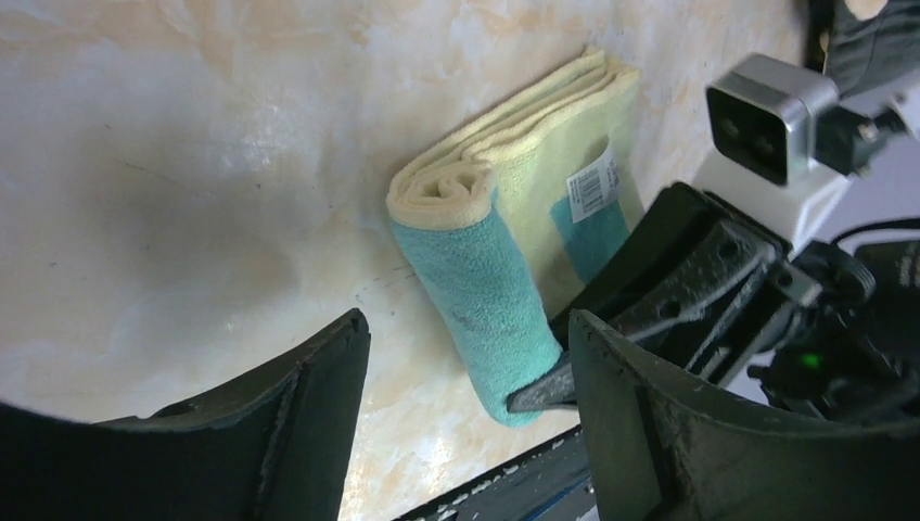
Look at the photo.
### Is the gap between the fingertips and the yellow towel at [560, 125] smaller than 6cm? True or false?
false

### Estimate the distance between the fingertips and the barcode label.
13cm

